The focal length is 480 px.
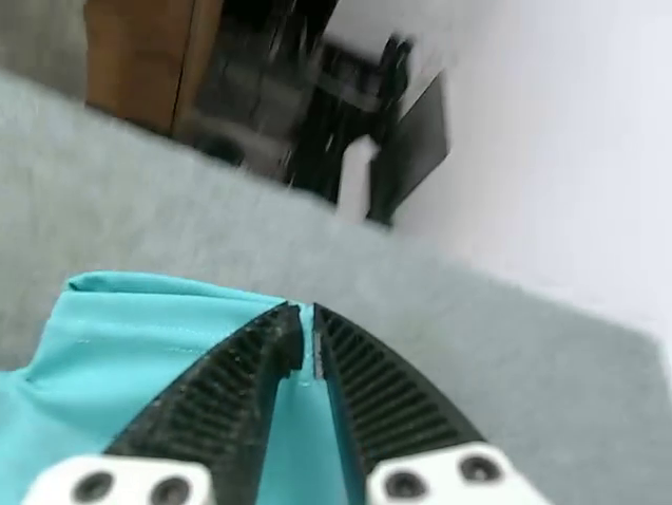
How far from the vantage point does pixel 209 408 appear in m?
0.09

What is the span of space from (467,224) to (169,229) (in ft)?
1.95

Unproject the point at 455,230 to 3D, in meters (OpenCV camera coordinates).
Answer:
(0.211, -0.038, 0.851)

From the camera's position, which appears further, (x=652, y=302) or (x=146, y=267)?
(x=652, y=302)

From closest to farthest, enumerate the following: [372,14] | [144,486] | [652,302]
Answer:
[144,486] → [652,302] → [372,14]

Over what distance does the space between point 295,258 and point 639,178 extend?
1.394 ft

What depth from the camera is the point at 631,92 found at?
1.941 feet

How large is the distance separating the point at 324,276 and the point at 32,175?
0.699 ft

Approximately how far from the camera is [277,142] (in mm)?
1322

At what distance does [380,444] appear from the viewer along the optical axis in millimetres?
86

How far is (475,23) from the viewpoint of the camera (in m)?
1.05

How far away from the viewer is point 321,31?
128.8 cm

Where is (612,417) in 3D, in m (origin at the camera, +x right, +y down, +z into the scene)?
(0.227, 0.136, 0.399)

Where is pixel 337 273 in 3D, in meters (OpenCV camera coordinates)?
(0.001, 0.016, 0.371)

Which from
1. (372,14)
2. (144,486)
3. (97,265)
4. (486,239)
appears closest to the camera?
(144,486)

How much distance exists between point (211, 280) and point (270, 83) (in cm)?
119.5

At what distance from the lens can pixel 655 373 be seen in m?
0.44

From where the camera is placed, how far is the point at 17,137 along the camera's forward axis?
33.1 centimetres

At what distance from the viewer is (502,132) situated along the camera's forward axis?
815 millimetres

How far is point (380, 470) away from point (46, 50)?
1.42 m

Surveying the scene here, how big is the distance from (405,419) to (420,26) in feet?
4.15

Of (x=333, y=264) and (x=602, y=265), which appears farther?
(x=602, y=265)

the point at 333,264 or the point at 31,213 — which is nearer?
the point at 31,213
